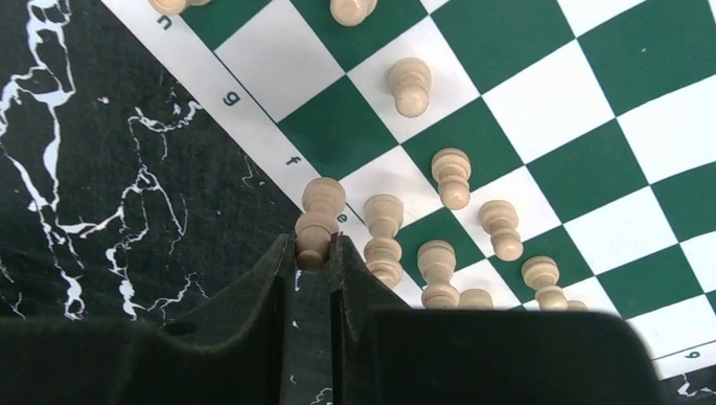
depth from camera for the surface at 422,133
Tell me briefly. The depth is 0.185 m.
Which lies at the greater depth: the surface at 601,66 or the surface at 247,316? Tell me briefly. That would be the surface at 601,66.
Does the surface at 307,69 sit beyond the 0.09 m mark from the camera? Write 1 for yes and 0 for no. 1
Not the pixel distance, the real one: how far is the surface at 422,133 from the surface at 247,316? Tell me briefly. They're about 0.125 m apart.
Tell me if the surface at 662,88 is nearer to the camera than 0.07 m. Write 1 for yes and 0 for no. 0
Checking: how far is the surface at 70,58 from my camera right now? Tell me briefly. Its depth is about 0.177 m.
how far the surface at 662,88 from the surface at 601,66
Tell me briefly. Roughly 0.025 m in a straight line.
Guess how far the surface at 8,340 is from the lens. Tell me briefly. That's 0.031 m.
